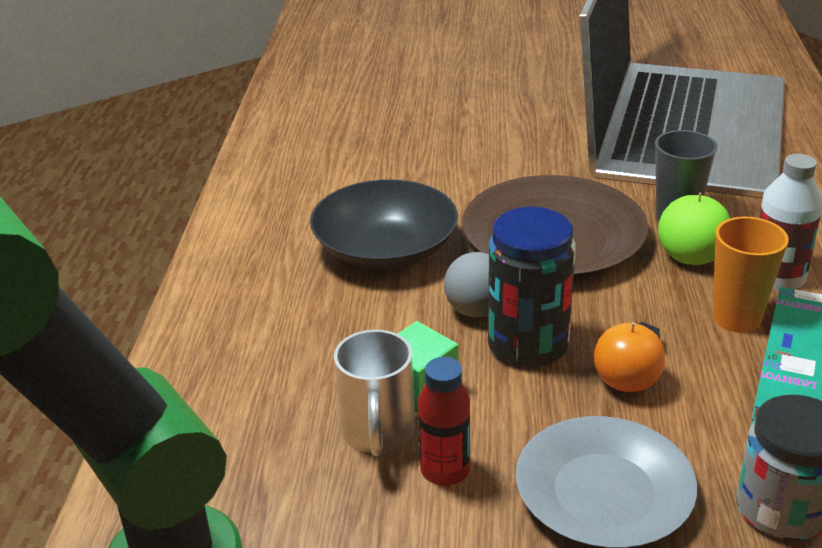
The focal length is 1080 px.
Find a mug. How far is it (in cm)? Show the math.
Pixel: (377, 394)
Endpoints: (337, 394), (412, 391)
Size in the image = √((412 - 337)² + (394 - 391)²) = 75 px
Actual size ≈ 6.5 cm
Distance from the camera = focal length × actual size / size in the image = 1080 × 6.5 / 75 = 93.6 cm
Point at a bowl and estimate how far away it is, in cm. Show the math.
Pixel: (384, 223)
Endpoints: (311, 228), (456, 221)
Size in the image = √((456 - 311)² + (228 - 221)²) = 145 px
Actual size ≈ 16.1 cm
Distance from the camera = focal length × actual size / size in the image = 1080 × 16.1 / 145 = 119.9 cm
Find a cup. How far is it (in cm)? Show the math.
Pixel: (745, 271)
Endpoints: (721, 326), (757, 218)
Size in the image = √((757 - 721)² + (326 - 218)²) = 114 px
Actual size ≈ 11.3 cm
Distance from the camera = focal length × actual size / size in the image = 1080 × 11.3 / 114 = 107.1 cm
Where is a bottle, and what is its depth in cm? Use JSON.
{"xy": [795, 217], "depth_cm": 108.1}
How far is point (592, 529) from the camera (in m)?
0.864
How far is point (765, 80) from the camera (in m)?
1.516
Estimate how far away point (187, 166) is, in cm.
315.0
